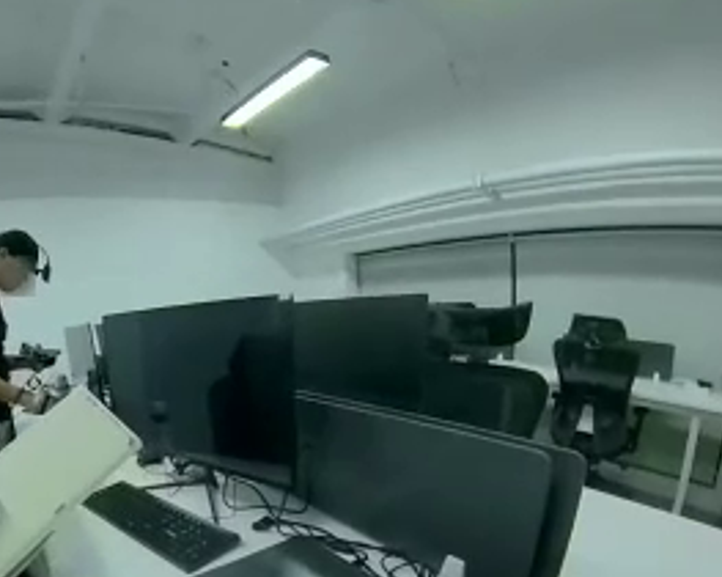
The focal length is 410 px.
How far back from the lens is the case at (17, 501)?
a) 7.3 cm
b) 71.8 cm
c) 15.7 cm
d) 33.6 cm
c) 15.7 cm
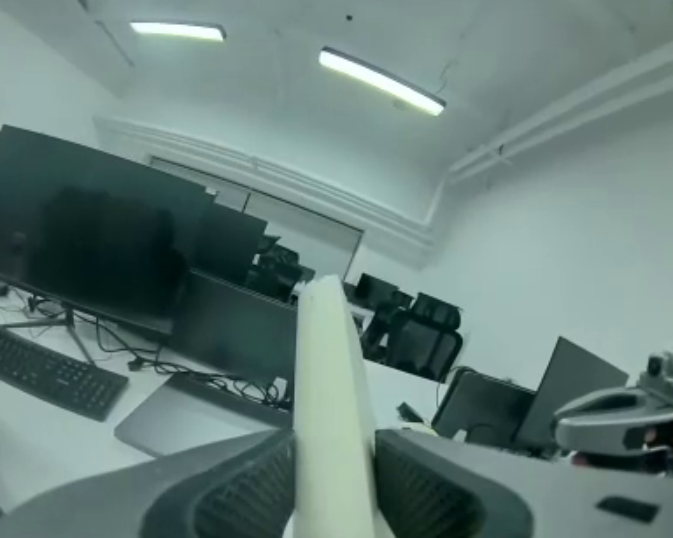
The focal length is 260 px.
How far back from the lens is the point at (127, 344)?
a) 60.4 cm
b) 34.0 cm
a) 60.4 cm
